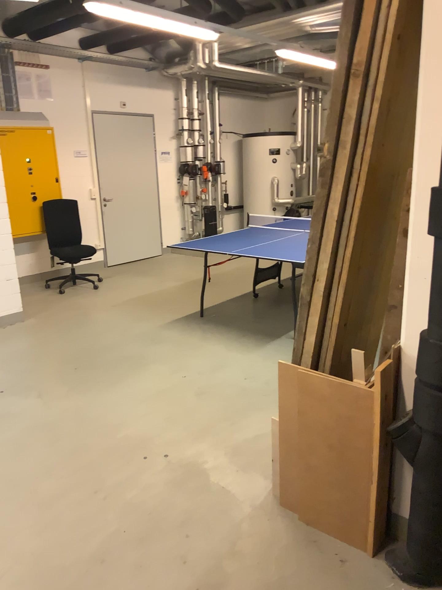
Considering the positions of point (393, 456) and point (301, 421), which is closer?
point (393, 456)

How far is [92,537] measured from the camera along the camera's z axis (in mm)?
2062

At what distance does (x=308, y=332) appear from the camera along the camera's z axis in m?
2.06

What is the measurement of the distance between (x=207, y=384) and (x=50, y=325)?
2.04m

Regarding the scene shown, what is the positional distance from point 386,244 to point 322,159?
45 cm

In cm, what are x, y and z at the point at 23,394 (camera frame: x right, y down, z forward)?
(-136, 73, 337)

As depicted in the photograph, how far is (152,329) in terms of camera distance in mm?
4566

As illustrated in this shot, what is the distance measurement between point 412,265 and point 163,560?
4.99 ft

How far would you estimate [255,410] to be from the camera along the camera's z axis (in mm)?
3062

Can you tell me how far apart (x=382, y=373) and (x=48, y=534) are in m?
1.55

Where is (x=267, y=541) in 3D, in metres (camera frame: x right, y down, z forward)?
(0.19, 1.04, 2.00)

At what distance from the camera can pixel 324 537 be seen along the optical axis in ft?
6.63

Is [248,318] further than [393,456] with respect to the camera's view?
Yes

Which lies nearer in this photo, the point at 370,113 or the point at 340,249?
the point at 370,113

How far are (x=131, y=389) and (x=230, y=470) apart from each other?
3.81ft

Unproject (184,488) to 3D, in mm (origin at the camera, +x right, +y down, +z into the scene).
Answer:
(-172, 959, 2342)

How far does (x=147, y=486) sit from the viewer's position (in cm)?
237

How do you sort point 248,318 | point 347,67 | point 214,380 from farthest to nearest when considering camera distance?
point 248,318
point 214,380
point 347,67

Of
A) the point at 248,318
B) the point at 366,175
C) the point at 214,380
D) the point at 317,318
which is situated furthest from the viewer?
the point at 248,318

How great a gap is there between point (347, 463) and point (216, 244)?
306cm

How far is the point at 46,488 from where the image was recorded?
2.38 metres

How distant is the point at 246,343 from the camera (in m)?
4.18

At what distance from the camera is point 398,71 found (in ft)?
5.87
